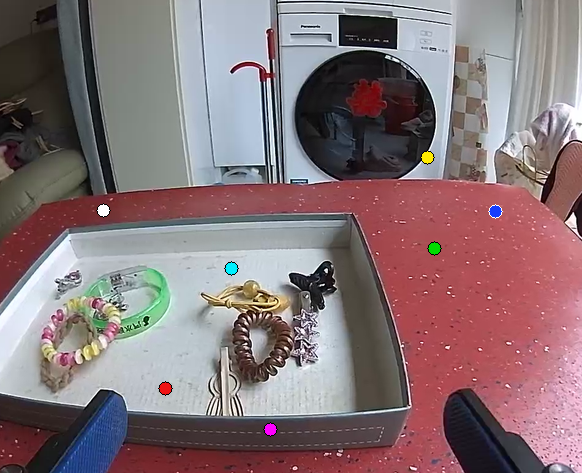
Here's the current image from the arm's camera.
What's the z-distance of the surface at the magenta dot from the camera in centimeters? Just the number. 16.0
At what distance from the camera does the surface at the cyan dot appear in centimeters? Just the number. 32.3
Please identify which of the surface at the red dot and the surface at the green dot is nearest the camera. surface at the red dot
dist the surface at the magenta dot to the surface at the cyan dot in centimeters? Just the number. 17.9
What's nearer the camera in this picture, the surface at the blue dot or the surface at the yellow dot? surface at the blue dot
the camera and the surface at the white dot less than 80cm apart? Yes.
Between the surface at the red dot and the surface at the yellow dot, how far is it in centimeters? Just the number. 128.4
